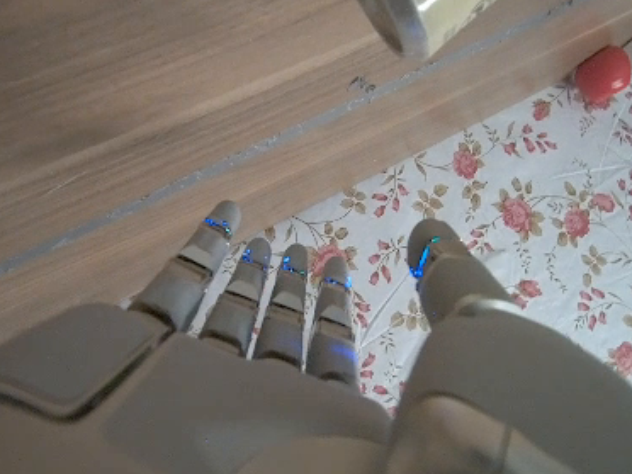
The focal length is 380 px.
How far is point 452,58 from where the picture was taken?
1.238 feet

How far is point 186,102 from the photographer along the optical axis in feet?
0.73

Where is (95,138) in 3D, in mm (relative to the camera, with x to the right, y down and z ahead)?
(-121, -49, 207)

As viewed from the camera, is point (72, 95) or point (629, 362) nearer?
point (72, 95)

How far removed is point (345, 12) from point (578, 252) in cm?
62.9

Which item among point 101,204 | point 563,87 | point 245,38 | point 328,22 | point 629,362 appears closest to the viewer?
point 245,38

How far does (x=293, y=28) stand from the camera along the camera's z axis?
219 millimetres

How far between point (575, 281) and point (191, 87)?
0.69 m

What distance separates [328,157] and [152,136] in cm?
23.5

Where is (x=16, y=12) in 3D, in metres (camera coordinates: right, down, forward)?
(-0.105, -0.071, 0.134)

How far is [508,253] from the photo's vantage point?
64.9cm

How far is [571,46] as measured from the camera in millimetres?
575

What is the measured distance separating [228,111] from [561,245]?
2.082 feet

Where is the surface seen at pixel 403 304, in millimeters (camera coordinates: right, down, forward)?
(138, 102, 602)

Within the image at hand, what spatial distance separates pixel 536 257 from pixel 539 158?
6.54 inches

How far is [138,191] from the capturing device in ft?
0.92

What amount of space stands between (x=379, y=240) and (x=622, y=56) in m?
0.50

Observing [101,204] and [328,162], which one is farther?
[328,162]

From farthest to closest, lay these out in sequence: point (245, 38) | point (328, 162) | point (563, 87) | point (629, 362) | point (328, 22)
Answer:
point (563, 87) → point (629, 362) → point (328, 162) → point (328, 22) → point (245, 38)

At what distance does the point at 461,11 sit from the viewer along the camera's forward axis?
0.14 meters

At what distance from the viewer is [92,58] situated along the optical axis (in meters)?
0.17

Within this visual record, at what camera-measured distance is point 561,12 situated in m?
0.43

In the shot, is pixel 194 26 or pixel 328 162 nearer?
pixel 194 26
